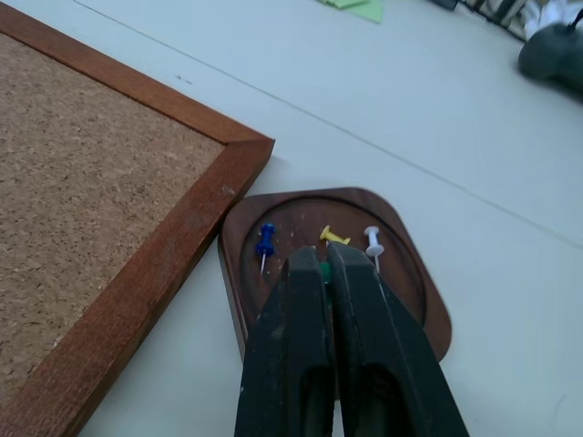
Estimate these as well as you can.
Q: Tell me how far it is between the spot at pixel [92, 340] and the blue pushpin near [265, 244].
A: About 2.8 inches, straight-line.
Q: Of the spot at pixel [191, 57] and the blue pushpin near [265, 244], which has the smaller depth?
A: I'd say the blue pushpin near [265, 244].
Q: What's the as-the-crow-flies distance from the white pushpin near [373, 240] to the tray near [414, 274]?
A: Roughly 1.0 inches in a straight line.
Q: At what distance from the camera does the tray near [414, 274] appear?
A: Maybe 6.6 inches.
Q: 3 inches — is the white pushpin near [373, 240] closer than that to the camera? True or false?
A: false
